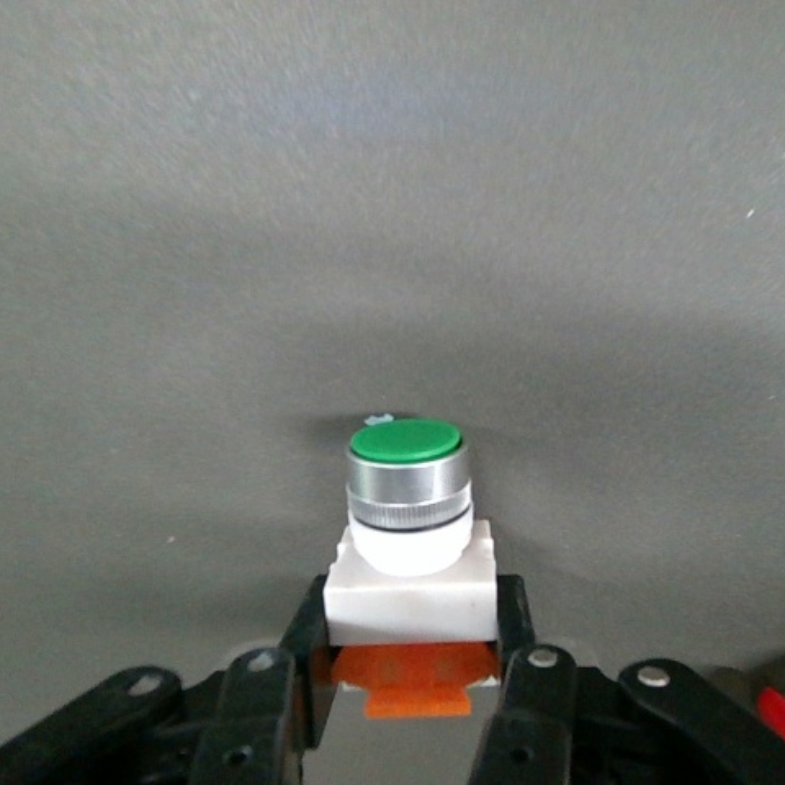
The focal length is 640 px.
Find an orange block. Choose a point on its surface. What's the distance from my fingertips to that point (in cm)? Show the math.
Where the fingertips would meet: pixel (419, 639), depth ≈ 16.4 cm
Orange block: pixel (412, 679), depth ≈ 13.8 cm
Ahead = object depth − fingertip depth = 13.8 − 16.4 = -2.6 cm
Right of the fingertips ≈ 0.0 cm
Down from the fingertips ≈ -0.1 cm
Total distance = √(ahead² + right² + down²) = √((-2.6)² + 0.0² + (-0.1)²) = 2.6 cm
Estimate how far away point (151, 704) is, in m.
0.10
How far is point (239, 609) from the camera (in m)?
0.17
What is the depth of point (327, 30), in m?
0.13
